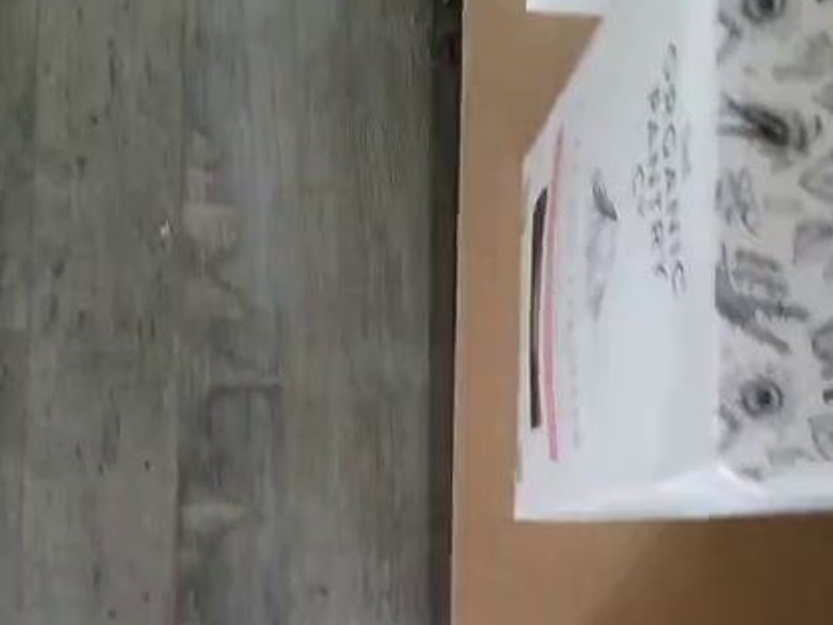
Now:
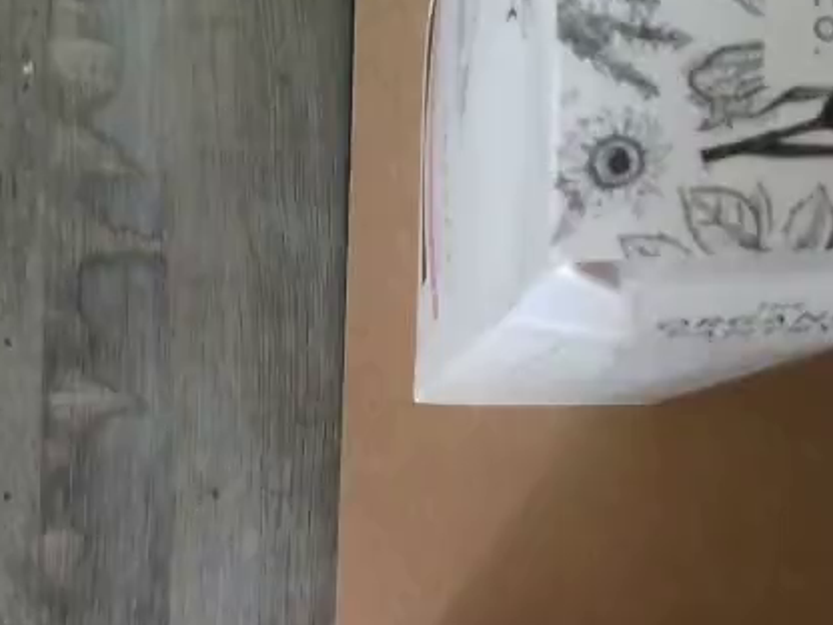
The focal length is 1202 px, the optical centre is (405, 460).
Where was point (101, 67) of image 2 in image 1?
[225, 228]
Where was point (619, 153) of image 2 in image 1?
[764, 392]
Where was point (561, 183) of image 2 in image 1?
[722, 411]
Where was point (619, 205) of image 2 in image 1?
[765, 428]
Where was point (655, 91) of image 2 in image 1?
[788, 350]
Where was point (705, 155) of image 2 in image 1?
[826, 394]
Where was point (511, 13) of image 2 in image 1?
[659, 269]
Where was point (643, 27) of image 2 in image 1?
[778, 305]
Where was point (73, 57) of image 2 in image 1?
[202, 220]
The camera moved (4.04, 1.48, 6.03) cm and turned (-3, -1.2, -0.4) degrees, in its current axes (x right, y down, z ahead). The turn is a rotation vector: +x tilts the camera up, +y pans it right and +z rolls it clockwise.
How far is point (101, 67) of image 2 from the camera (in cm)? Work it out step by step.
Match in image 1: (225, 228)
Lens distortion: small
Without the rotation = (225, 228) rotated by (3, 1.2, 0.4) degrees = (251, 162)
Disparity in x = 251 − 101 = 150 px
Pixels from centre = 251 − 405 = -154 px
Depth = (focal length × move right − pixels from centre × move ahead) ÷ disparity = (1202 × 4.04 − (-154) × 6.03) ÷ 150 = (4856.08 − (-928.62)) ÷ 150 = 5784.7 ÷ 150 = 38.6 cm
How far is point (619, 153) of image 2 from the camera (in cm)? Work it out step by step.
Match in image 1: (764, 392)
Lens distortion: small
Without the rotation = (764, 392) rotated by (3, 1.2, 0.4) degrees = (794, 331)
Disparity in y = 331 − 153 = 178 px
Pixels from centre = 331 − 460 = -129 px
Depth = (focal length × move down − pixels from centre × move ahead) ÷ disparity = (1202 × 1.48 − (-129) × 6.03) ÷ 178 = (1778.96 − (-777.87)) ÷ 178 = 2556.83 ÷ 178 = 14.4 cm
